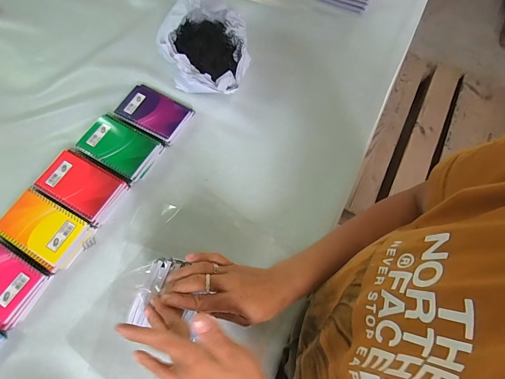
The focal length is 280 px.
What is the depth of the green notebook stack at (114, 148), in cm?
53.0
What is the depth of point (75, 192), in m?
0.483
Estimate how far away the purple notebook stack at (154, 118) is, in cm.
56.1
